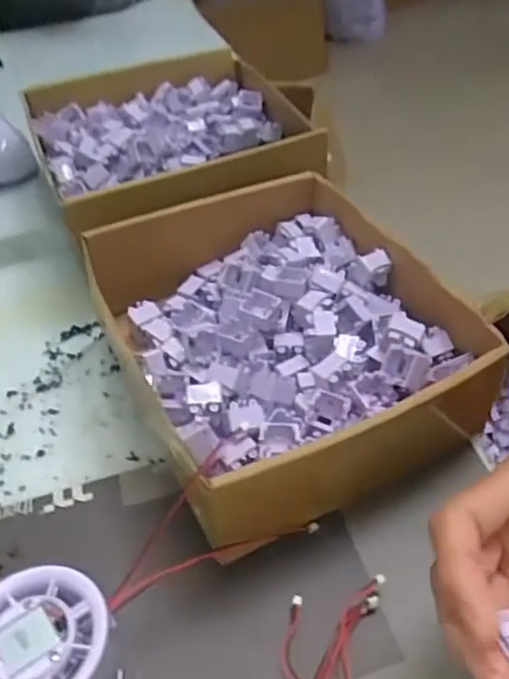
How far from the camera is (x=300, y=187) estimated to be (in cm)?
44.2

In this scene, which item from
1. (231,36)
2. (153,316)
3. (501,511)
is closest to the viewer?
(501,511)

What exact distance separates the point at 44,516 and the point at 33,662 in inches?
4.69

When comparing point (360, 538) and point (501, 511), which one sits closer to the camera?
point (501, 511)

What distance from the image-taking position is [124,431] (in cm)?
38.3

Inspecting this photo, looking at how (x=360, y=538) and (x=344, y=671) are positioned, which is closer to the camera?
(x=344, y=671)

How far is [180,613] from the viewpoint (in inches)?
11.78

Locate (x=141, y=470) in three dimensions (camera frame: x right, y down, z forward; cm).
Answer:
(-6.4, 7.5, 36.0)

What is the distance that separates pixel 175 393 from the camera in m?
0.363

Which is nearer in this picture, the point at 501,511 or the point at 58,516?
the point at 501,511

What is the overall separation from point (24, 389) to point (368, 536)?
9.43 inches

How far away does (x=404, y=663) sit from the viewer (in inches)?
10.67

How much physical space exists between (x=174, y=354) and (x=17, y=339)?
14.2 centimetres

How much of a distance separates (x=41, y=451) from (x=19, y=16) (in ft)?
2.797

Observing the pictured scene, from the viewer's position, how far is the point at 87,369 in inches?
16.80

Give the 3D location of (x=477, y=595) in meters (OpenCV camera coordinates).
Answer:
(0.068, 0.078, 0.187)

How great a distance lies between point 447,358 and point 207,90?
0.353 meters

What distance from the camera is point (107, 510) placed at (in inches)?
13.57

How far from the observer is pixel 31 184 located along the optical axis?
0.545 m

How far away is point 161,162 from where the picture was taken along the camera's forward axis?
0.493m

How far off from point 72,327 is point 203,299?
0.344ft

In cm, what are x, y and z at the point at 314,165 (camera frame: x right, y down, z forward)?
(4.6, -13.5, 48.5)

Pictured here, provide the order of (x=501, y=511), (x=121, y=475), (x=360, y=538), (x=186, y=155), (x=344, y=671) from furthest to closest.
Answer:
1. (x=186, y=155)
2. (x=121, y=475)
3. (x=360, y=538)
4. (x=344, y=671)
5. (x=501, y=511)
